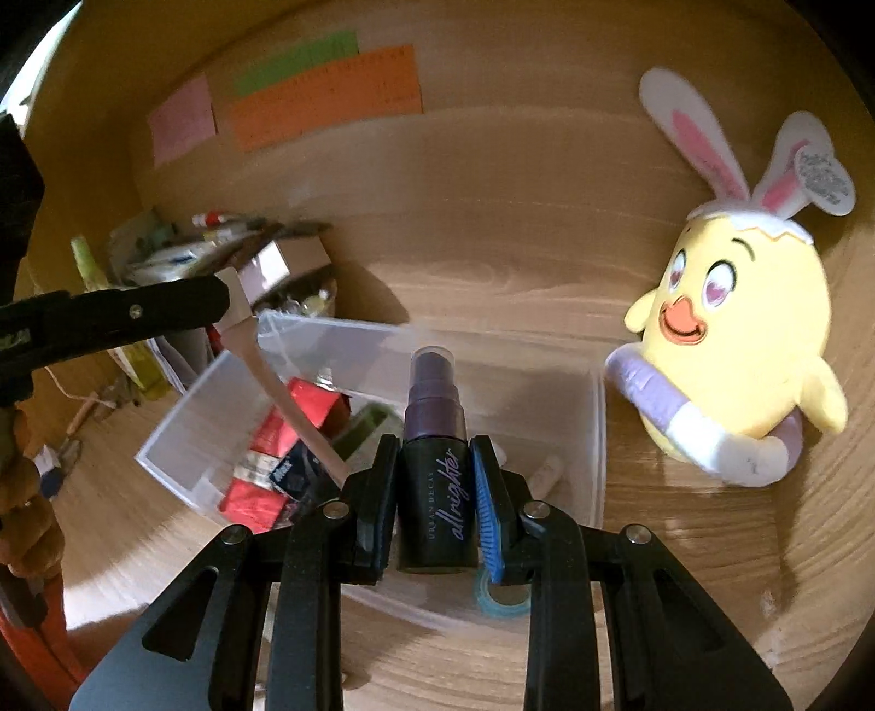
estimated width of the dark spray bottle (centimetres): 2.2
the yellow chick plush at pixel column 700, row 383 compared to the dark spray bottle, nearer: dark spray bottle
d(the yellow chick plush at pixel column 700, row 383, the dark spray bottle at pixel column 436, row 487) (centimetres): 15.5
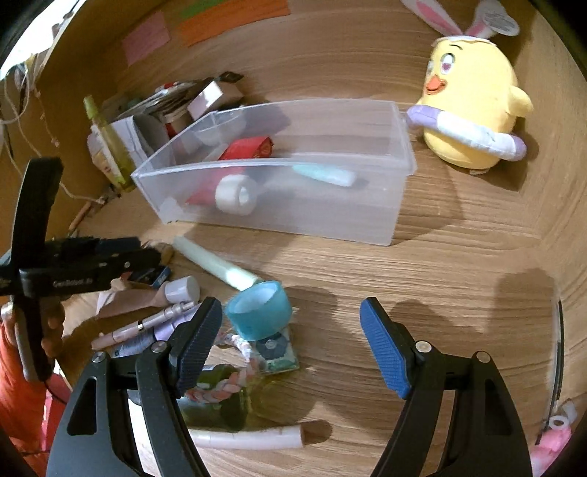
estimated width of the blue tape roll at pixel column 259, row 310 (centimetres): 3.6
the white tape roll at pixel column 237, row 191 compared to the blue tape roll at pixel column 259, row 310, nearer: blue tape roll
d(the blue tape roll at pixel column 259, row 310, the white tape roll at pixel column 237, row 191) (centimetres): 9.9
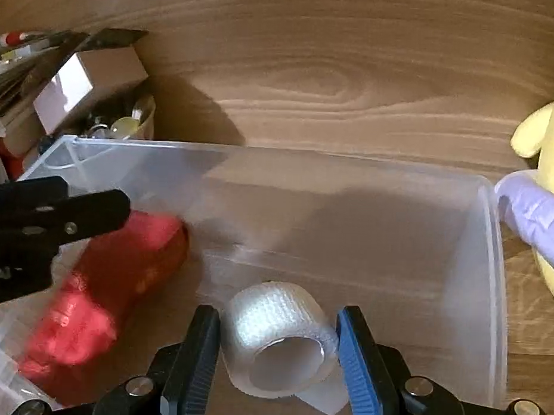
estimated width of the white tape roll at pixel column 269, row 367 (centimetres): 3.5
